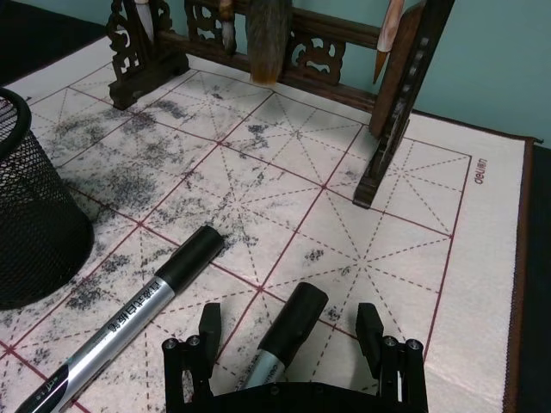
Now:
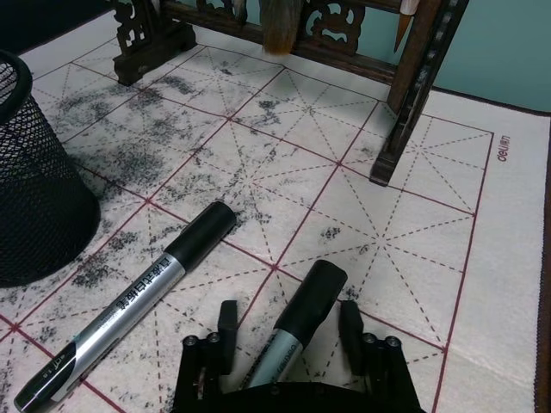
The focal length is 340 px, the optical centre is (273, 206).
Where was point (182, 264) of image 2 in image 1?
[171, 287]
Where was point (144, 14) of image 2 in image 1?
[138, 42]
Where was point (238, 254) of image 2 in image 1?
[225, 276]
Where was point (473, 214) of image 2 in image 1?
[451, 236]
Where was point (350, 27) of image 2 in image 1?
[332, 60]
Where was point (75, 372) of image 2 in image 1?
[67, 394]
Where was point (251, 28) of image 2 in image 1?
[240, 58]
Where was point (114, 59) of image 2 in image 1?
[110, 85]
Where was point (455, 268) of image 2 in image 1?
[431, 288]
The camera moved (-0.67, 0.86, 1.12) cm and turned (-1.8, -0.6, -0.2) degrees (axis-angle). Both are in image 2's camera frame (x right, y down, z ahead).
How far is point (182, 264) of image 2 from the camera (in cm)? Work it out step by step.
Same point in image 1: (171, 287)
Lens distortion: small
Without the rotation = (171, 287) rotated by (1.8, 0.6, 0.2) degrees = (175, 275)
Shift in y = 275 - 264 = 11 px
Pixels from centre = 275 - 206 = 69 px
Depth = (focal length * move down - pixels from centre * move ahead) / shift = (340 * 0.86 - 69 * 1.12) / 11 = (292.4 - 77.28) / 11 = 215.12 / 11 = 19.6 cm
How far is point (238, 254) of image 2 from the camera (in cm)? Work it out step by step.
Same point in image 1: (225, 276)
Lens distortion: small
Without the rotation = (225, 276) rotated by (1.8, 0.6, 0.2) degrees = (229, 265)
Shift in y = 265 - 254 = 11 px
Pixels from centre = 265 - 206 = 59 px
Depth = (focal length * move down - pixels from centre * move ahead) / shift = (340 * 0.86 - 59 * 1.12) / 11 = (292.4 - 66.08) / 11 = 226.32 / 11 = 20.6 cm
